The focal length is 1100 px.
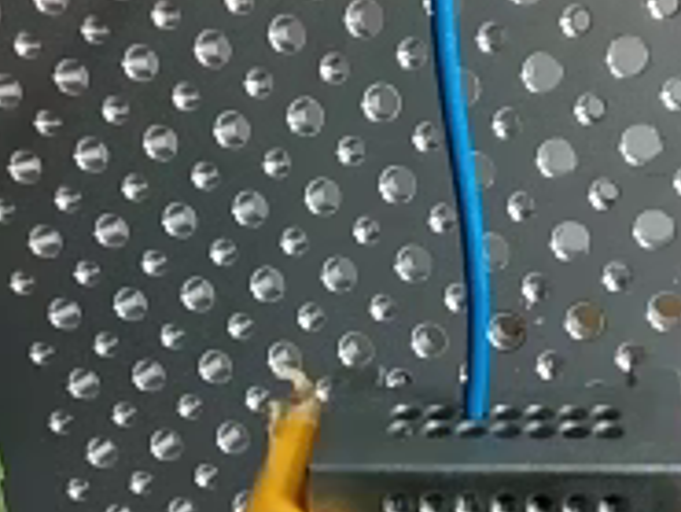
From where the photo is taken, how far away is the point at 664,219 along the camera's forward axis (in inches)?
9.91

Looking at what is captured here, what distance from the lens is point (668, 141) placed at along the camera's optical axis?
24.8 centimetres

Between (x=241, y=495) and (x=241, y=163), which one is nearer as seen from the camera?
(x=241, y=163)

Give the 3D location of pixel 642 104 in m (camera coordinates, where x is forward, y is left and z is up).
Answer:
(0.248, -0.069, 0.035)

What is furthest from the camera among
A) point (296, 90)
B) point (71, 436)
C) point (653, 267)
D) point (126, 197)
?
point (71, 436)

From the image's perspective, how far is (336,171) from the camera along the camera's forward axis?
278 mm

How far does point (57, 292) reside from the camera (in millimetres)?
313

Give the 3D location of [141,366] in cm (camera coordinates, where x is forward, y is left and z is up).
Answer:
(31.0, 5.3, -3.0)

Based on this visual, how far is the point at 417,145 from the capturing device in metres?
0.269

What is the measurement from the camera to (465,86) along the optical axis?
26.2cm

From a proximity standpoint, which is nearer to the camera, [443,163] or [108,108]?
[443,163]

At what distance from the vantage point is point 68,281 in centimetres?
31.1

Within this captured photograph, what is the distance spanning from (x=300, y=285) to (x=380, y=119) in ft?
0.159

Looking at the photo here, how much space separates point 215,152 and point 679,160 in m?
0.116

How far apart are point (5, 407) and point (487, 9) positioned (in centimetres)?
17.6

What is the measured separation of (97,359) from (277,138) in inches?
3.25

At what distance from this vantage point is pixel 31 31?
0.298 meters

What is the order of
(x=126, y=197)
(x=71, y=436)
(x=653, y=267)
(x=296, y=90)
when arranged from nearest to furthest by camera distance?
(x=653, y=267), (x=296, y=90), (x=126, y=197), (x=71, y=436)

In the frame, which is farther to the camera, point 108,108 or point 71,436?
point 71,436

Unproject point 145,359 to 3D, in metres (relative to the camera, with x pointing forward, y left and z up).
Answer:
(0.308, 0.052, -0.028)

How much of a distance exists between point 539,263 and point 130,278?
0.362ft

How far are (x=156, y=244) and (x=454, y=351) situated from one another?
0.275ft

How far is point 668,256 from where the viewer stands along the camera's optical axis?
0.253 meters
